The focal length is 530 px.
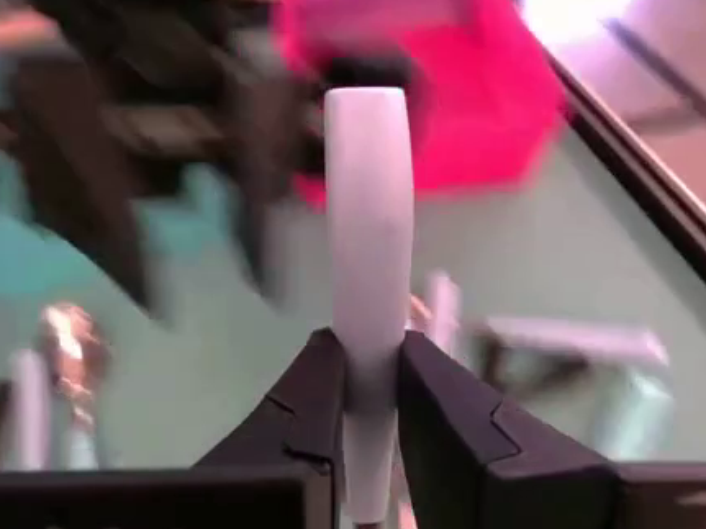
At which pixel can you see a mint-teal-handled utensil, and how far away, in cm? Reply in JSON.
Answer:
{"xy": [366, 190], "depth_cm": 7.6}

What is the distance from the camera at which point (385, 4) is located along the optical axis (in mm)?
535

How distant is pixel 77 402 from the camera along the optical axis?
0.303 m

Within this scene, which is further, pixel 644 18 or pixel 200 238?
pixel 644 18

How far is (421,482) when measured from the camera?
8.7cm

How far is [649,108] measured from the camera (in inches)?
70.12

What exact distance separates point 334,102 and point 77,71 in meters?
0.103

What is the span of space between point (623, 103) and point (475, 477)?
2027mm

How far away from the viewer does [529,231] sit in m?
0.363

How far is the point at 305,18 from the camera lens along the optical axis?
52.9 centimetres

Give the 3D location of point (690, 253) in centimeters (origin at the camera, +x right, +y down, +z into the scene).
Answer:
(20.7, -0.7, 33.6)

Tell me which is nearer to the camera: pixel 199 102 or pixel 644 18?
pixel 199 102

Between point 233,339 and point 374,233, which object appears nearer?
point 374,233

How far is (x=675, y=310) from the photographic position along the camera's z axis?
315 mm

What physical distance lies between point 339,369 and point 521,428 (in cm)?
3.0

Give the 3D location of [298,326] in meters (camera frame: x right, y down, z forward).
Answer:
(-0.034, 0.038, 0.329)

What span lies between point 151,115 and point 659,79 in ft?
6.944

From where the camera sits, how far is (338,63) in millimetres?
189
